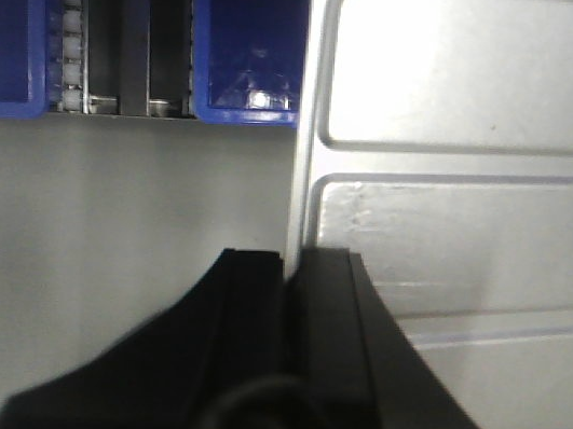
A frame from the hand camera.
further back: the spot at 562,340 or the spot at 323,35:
the spot at 562,340
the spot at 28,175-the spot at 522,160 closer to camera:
the spot at 522,160
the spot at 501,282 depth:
16cm
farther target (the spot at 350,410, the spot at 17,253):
the spot at 17,253
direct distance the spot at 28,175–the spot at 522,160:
96cm
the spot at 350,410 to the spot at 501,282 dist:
10cm
